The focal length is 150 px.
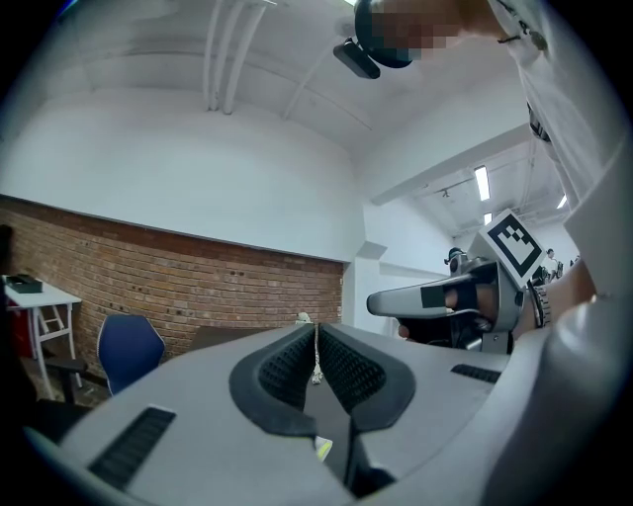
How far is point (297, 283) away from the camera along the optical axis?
1.518 metres

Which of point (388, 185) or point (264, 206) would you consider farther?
point (388, 185)

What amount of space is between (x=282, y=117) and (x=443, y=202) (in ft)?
13.536

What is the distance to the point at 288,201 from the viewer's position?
1476 mm

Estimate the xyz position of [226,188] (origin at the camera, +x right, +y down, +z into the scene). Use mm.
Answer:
(-805, -534, 1168)

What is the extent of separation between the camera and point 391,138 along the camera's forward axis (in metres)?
1.566

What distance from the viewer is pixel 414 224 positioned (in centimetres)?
292.1

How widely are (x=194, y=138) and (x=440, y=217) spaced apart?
5849mm

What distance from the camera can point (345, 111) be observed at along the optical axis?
159.1 centimetres

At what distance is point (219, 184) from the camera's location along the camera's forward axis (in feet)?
3.732

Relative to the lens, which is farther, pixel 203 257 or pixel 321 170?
pixel 321 170

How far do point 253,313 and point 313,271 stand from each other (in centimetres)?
74.6

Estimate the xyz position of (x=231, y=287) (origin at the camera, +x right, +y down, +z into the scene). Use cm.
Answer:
(-74.1, 34.3, 119.3)

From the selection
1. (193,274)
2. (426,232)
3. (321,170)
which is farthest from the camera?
(426,232)

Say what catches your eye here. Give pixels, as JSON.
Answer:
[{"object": "brick wall", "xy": [148, 277]}, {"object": "blue chair", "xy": [130, 351]}]

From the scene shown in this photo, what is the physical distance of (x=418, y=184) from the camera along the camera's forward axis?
142.6 centimetres

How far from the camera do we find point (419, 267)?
2.710 meters

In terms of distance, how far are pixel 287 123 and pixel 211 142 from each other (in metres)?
1.074
